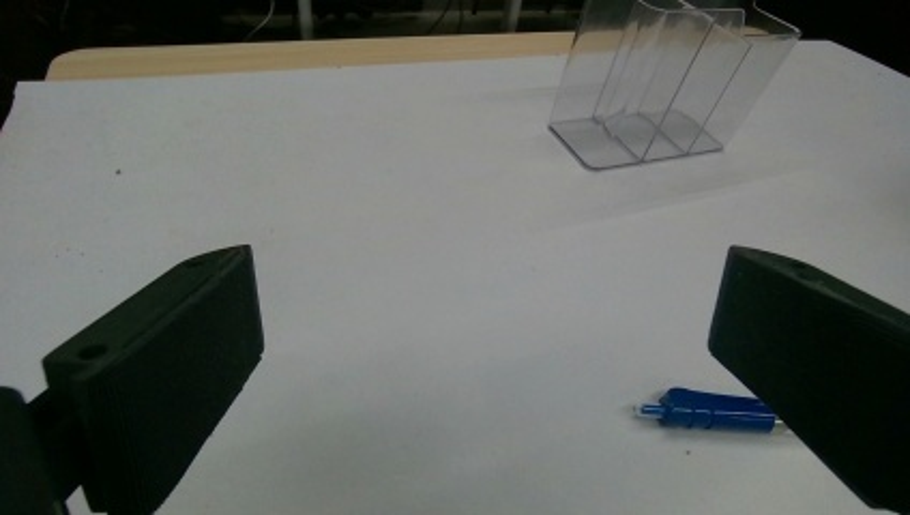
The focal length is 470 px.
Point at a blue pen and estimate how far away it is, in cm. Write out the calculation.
Position in the image: (694, 410)
Opposite edges: (710, 427), (713, 393)
Size in pixels = sqrt((713 - 710)**2 + (427 - 393)**2) = 34 px
Real size ~ 1.4 cm
Distance from the camera = focal length * real size / size in pixels = 470 * 1.4 / 34 = 19.4 cm
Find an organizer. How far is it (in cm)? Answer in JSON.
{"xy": [674, 61], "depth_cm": 27.8}
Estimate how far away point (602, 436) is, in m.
0.182
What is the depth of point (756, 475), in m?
0.178
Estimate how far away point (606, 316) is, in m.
0.224
